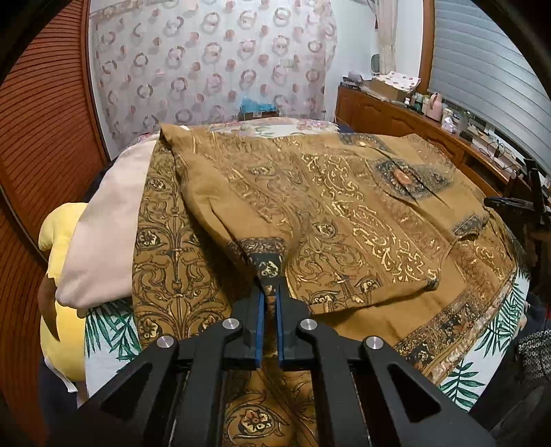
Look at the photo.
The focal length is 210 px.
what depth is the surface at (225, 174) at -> about 19.4 centimetres
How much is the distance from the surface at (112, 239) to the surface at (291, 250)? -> about 15.1 centimetres
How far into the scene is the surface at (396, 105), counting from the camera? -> about 127.7 centimetres
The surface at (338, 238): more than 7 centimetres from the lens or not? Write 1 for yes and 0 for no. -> 1
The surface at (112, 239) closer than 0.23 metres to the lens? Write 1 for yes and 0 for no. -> 1
